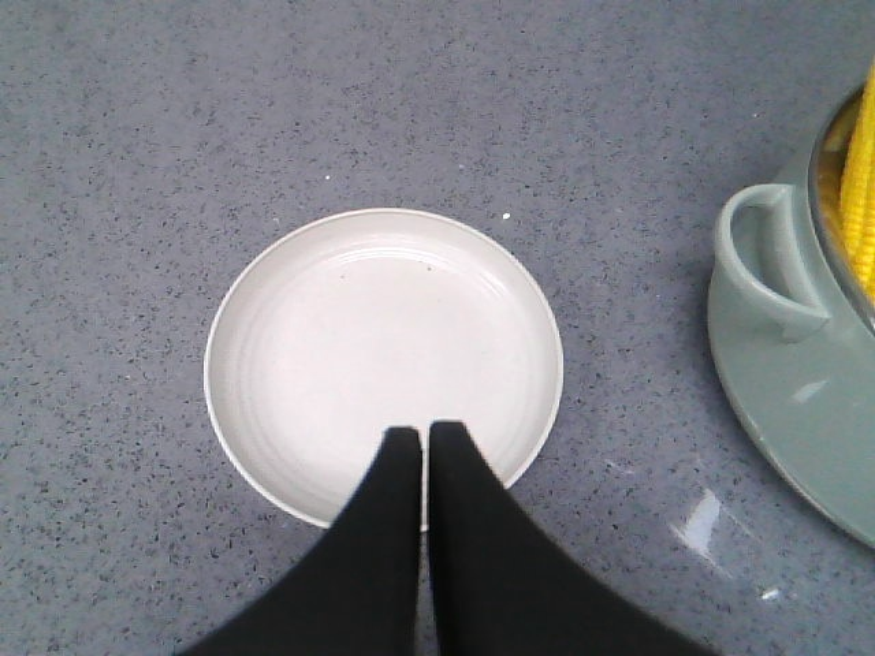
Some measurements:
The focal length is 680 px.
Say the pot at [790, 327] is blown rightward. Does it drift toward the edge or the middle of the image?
The edge.
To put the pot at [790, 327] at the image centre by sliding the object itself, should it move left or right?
Left.
